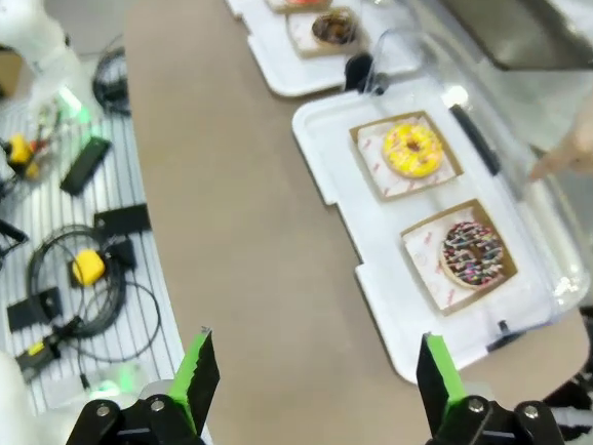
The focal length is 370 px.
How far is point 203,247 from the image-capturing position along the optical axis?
518 millimetres

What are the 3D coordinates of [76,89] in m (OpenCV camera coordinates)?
(-0.528, -0.325, 0.747)

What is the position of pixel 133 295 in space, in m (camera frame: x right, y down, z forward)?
(-0.302, 0.134, 0.636)

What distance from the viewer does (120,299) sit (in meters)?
0.626

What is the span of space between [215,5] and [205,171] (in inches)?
18.10

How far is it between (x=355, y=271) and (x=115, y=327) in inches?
17.65

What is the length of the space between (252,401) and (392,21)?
1.789 feet

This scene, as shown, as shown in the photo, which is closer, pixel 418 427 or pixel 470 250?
pixel 418 427

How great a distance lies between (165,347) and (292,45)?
60.9cm

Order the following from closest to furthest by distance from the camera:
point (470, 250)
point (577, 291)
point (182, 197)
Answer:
point (577, 291)
point (470, 250)
point (182, 197)

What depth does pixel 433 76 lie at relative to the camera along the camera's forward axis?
401mm

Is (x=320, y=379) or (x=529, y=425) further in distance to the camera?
(x=320, y=379)

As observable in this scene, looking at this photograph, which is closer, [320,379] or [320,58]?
[320,379]

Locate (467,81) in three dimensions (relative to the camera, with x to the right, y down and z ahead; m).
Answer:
(0.213, -0.178, 0.409)

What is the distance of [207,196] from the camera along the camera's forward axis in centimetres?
55.0

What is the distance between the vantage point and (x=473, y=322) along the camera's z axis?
0.469 m

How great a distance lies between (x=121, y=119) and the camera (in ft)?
2.603

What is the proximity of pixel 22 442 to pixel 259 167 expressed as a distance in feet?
1.586

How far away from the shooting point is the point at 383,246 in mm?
512

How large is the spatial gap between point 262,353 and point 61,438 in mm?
282

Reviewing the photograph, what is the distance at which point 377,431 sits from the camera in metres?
0.425

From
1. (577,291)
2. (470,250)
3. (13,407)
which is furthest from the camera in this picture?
(470,250)

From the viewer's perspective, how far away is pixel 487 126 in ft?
1.217
